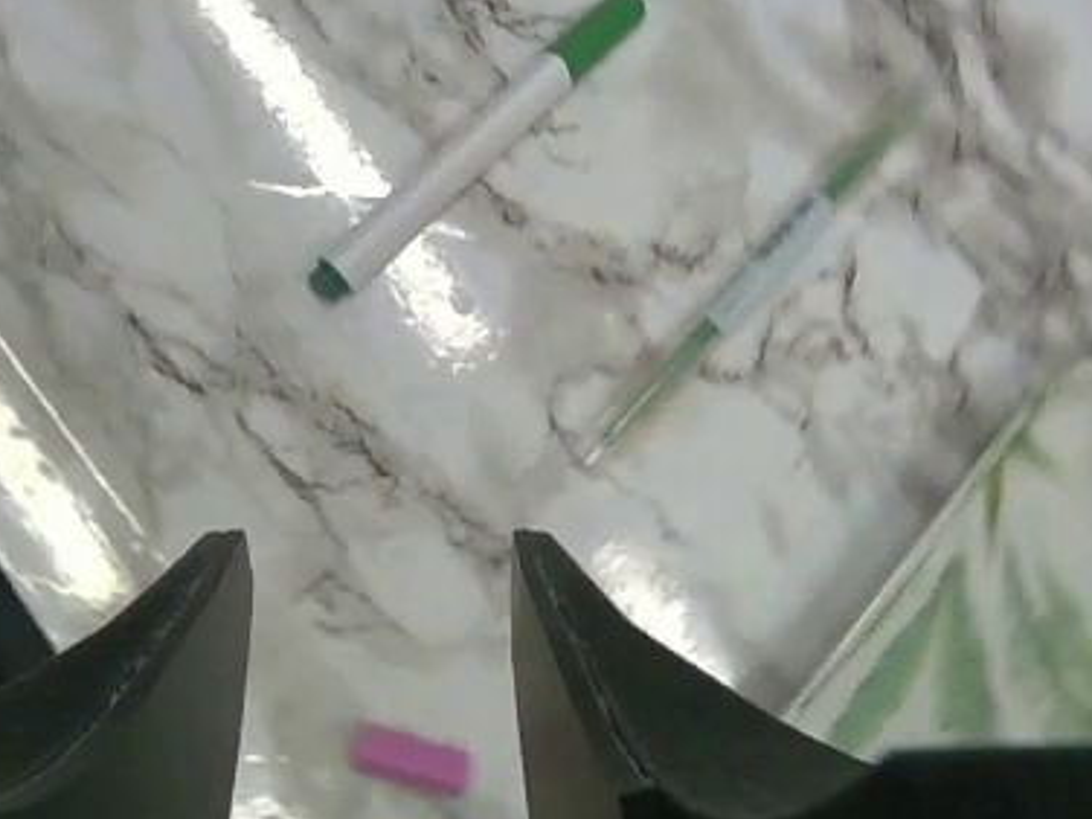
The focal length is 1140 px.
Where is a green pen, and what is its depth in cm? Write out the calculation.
Pixel: (808, 216)
Edges: (597, 458), (918, 95)
Span in pixels = √((918 - 597)² + (458 - 95)²) = 485 px
Real span ≈ 14.3 cm
Depth = focal length · real span / span in pixels = 1140 · 14.3 / 485 = 33.6 cm
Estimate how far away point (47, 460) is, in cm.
31.2
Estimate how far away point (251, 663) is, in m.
0.31
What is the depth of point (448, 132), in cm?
32.4
